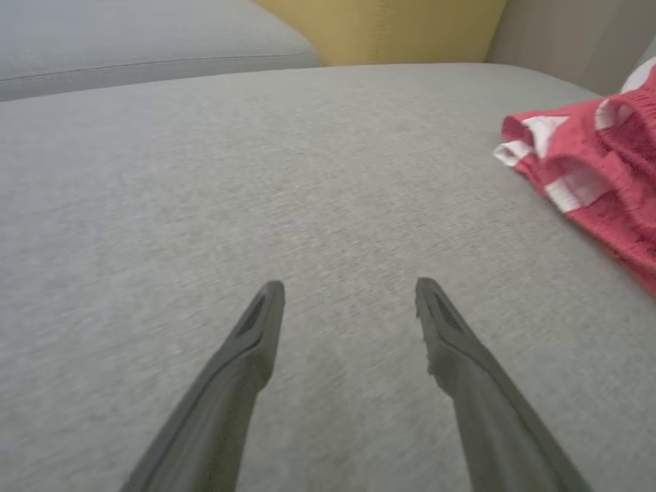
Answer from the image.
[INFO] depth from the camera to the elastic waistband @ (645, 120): 16.8 cm
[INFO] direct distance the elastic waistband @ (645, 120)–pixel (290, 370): 22.2 cm
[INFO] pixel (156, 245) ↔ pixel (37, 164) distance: 9.2 cm
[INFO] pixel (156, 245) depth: 14.3 cm
